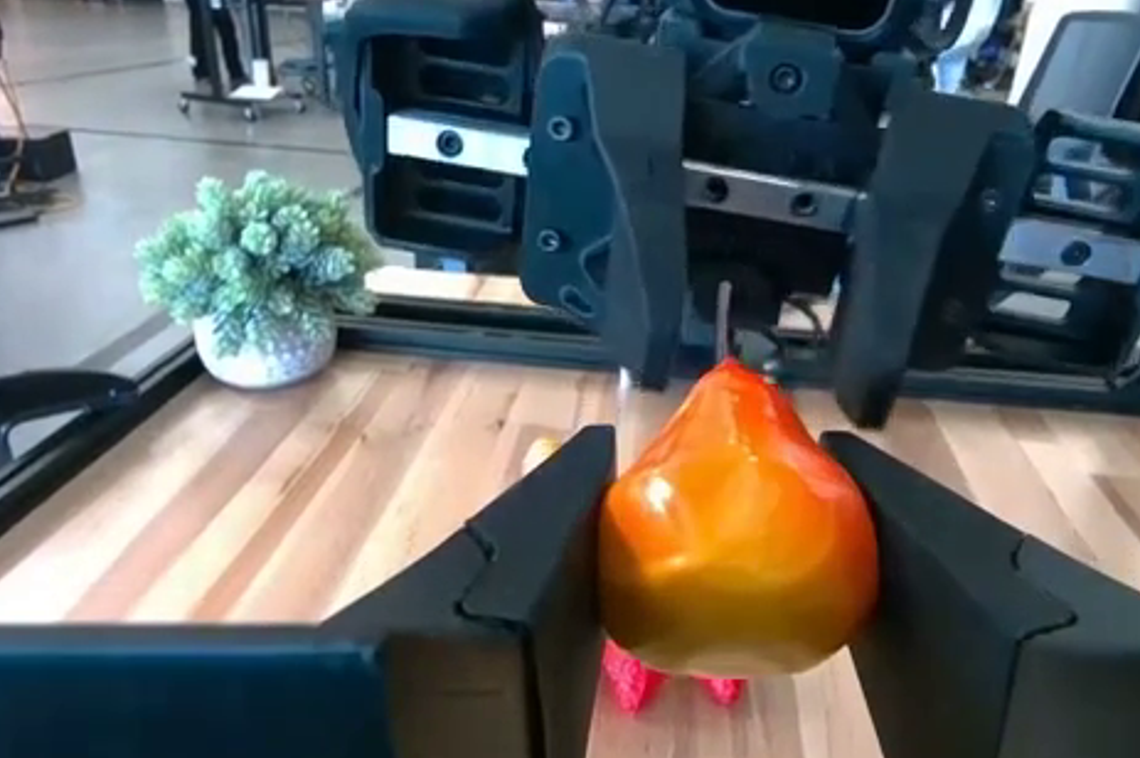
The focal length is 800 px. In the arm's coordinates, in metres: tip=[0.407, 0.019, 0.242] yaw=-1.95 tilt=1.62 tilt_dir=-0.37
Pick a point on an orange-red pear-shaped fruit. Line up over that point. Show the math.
Orange-red pear-shaped fruit: at (734, 532)
Going straight down, the gripper lands at: (718, 479)
Offset right in the image ≈ -0.001 m
Offset up in the image ≈ -0.026 m
Image right, in the arm's axes = (cos(yaw), sin(yaw)) = (cos(-1.95), sin(-1.95)) = (-0.370, -0.929)
Image up, in the arm's axes = (-sin(yaw), cos(yaw)) = (0.929, -0.370)
Move = offset right · image right + offset up · image up = -0.001 · (-0.370, -0.929) + (-0.026) · (0.929, -0.370) = (-0.024, 0.011) m
New position = tip + move = (0.407, 0.019) + (-0.024, 0.011) = (0.383, 0.030) m
Length of the move = √((-0.024)² + 0.011²) = 0.026 m
Lined up to begin with (within 0.02 m)? 0.026 ≥ 0.02, so no
